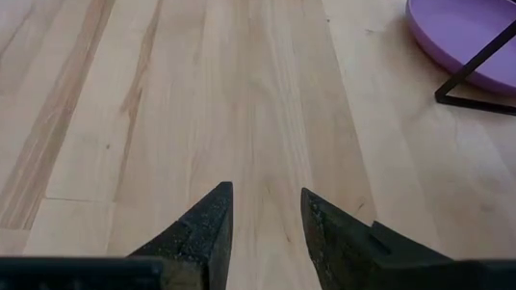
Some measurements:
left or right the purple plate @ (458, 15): right
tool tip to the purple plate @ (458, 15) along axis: 33.9cm
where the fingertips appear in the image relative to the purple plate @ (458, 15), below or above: below
